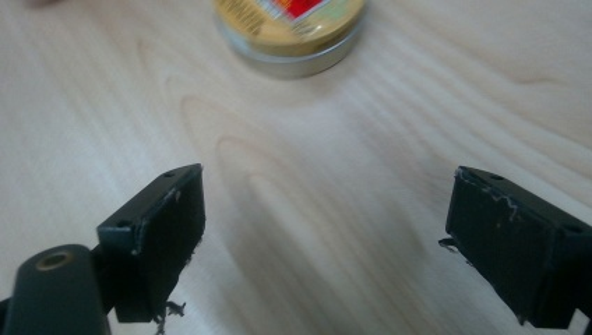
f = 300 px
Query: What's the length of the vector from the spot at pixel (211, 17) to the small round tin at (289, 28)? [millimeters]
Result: about 60 millimeters
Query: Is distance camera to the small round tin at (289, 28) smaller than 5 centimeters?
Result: no
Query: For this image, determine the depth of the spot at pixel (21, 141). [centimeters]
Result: about 14.0 centimeters
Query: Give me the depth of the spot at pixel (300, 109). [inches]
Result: about 5.4 inches
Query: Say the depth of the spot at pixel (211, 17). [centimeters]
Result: about 15.8 centimeters
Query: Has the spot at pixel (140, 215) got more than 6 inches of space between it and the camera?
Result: no
